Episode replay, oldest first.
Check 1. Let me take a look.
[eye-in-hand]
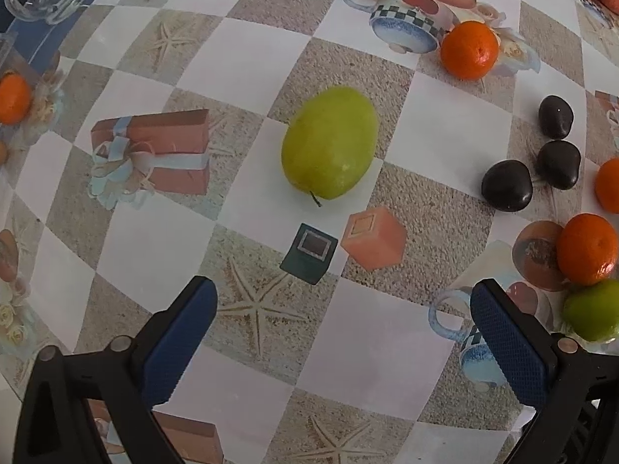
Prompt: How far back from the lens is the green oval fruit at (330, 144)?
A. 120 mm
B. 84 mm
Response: A

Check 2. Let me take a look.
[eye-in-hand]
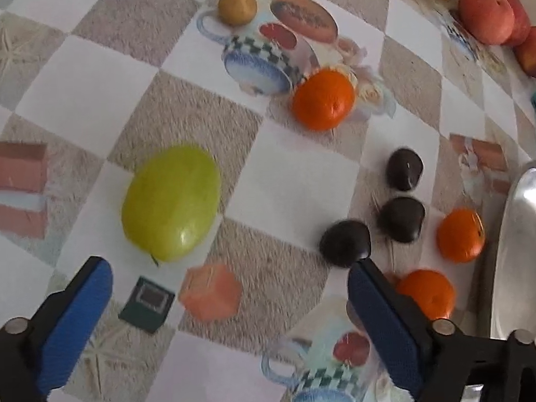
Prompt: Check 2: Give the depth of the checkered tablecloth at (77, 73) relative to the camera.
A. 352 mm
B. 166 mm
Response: B

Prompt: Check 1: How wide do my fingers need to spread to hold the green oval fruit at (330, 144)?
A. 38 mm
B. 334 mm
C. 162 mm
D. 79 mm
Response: A

